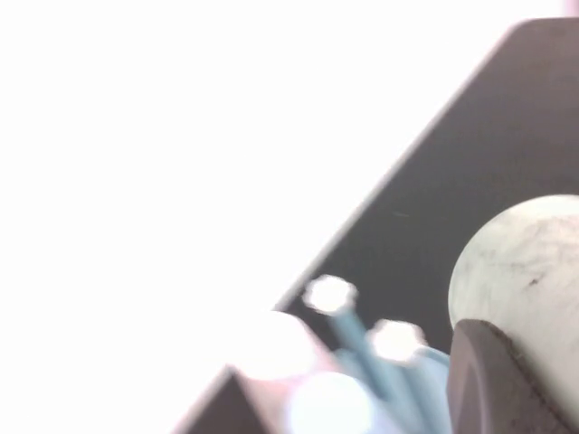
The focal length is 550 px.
point (357, 246) distance from viewpoint (centimetres) = 66.6
point (60, 51) camera range (centimetres) = 42.4
point (272, 42) depth (from camera) (centimetres) = 56.7
camera depth of point (326, 329) (centimetres) = 57.3
point (435, 136) vs point (202, 73) closest = point (202, 73)
